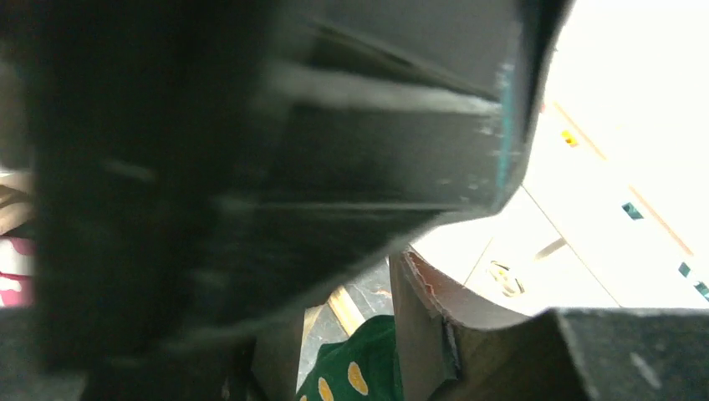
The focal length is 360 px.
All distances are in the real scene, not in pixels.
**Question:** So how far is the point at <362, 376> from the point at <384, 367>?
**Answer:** about 1.7 centimeters

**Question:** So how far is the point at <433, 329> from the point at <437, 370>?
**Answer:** about 0.7 centimeters

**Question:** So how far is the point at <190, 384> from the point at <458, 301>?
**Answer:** about 5.7 centimeters

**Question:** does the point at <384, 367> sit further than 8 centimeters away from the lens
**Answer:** yes

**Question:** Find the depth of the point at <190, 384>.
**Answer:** about 4.8 centimeters

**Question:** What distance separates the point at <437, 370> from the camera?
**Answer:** about 6.6 centimeters

